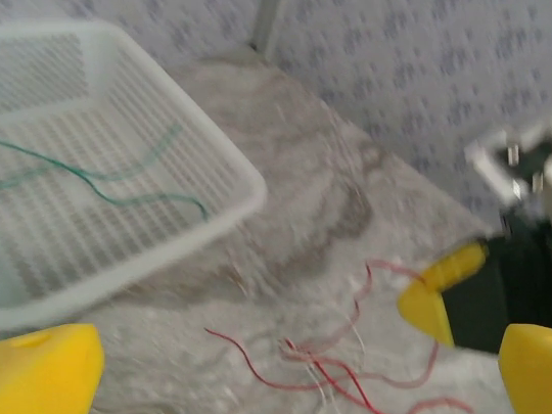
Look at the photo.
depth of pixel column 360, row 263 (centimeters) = 51
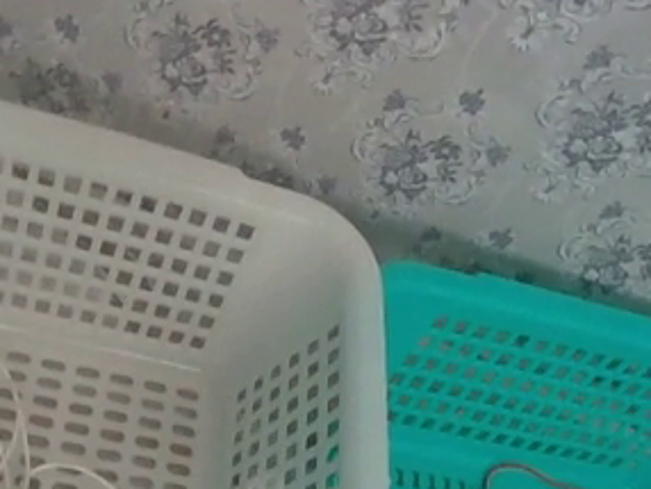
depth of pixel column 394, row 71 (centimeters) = 39
